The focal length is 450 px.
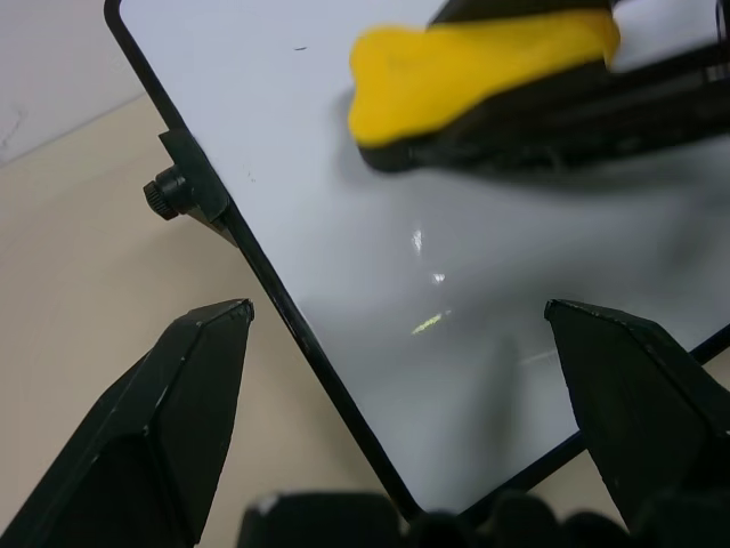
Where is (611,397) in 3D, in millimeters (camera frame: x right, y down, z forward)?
(44, 22, 80)

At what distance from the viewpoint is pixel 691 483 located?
2.45 inches

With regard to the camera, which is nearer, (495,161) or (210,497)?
(210,497)

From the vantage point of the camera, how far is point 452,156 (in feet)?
0.376

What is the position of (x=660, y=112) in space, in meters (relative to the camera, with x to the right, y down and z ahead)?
(0.057, -0.032, 0.086)

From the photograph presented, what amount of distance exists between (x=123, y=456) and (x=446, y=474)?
0.079 meters

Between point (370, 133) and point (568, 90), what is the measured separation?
0.046 metres

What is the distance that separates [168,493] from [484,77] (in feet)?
0.368

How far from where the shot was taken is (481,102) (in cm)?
10.7

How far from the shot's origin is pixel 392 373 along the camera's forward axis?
118 mm

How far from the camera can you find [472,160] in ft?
0.372

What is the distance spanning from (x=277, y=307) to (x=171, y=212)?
0.141ft

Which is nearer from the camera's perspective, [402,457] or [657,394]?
[657,394]

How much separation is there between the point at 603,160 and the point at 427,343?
0.201 ft

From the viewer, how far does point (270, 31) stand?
14.4 cm

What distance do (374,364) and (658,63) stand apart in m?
0.091

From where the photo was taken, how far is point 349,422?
0.376 feet

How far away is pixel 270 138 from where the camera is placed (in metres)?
0.135

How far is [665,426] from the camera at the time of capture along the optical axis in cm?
6.7

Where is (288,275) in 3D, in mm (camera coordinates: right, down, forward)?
(-21, 0, 125)
